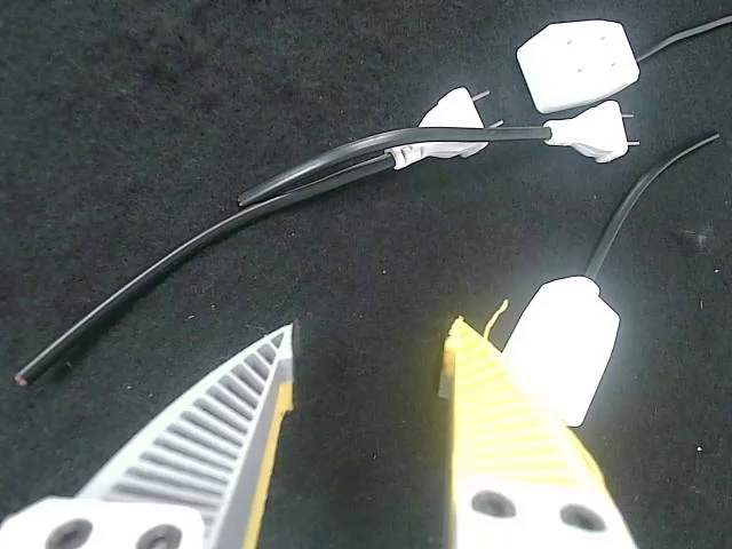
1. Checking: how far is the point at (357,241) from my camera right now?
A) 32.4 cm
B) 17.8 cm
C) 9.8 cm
B) 17.8 cm
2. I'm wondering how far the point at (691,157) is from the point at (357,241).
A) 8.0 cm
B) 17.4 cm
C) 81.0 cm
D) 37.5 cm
B) 17.4 cm
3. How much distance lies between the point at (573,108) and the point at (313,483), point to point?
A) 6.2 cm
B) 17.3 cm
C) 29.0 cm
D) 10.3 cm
B) 17.3 cm
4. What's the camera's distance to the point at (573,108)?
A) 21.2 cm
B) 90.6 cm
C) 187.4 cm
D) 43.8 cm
A) 21.2 cm
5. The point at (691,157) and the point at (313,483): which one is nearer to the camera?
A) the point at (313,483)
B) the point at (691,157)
A) the point at (313,483)
